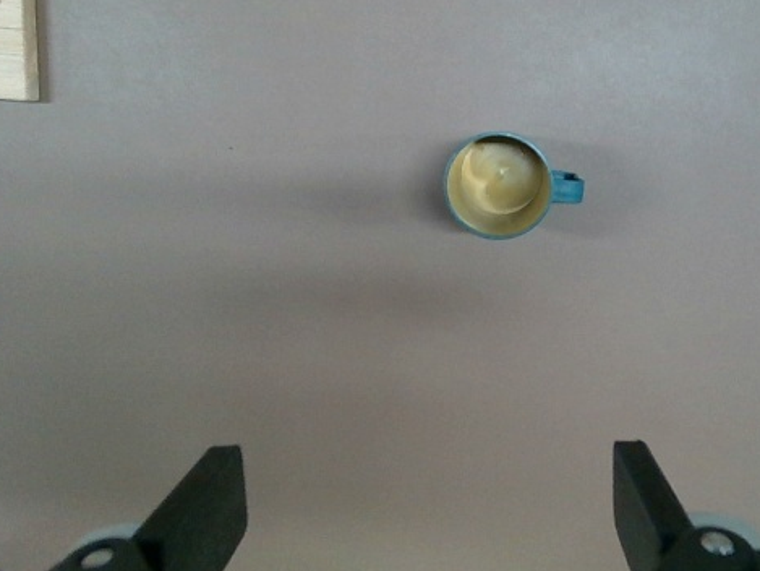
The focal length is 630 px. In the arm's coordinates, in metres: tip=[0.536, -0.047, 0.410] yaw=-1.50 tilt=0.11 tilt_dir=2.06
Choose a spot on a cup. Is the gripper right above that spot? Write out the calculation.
Cup: at (504, 187)
Where the gripper would land: (501, 219)
Error right in the image ≈ 0.003 m
Error up in the image ≈ 0.027 m
Image right, in the arm's axes = (cos(yaw), sin(yaw)) = (cos(-1.50), sin(-1.50)) = (0.071, -0.997)
Image up, in the arm's axes = (-sin(yaw), cos(yaw)) = (0.997, 0.071)
Move = error right · image right + error up · image up = 0.003 · (0.071, -0.997) + 0.027 · (0.997, 0.071) = (0.027, -0.001) m
New position = tip + move = (0.536, -0.047) + (0.027, -0.001) = (0.563, -0.048) m
Length of the move = √(0.027² + (-0.001)²) = 0.027 m
Lined up (within 0.02 m)? 0.027 ≥ 0.02, so no
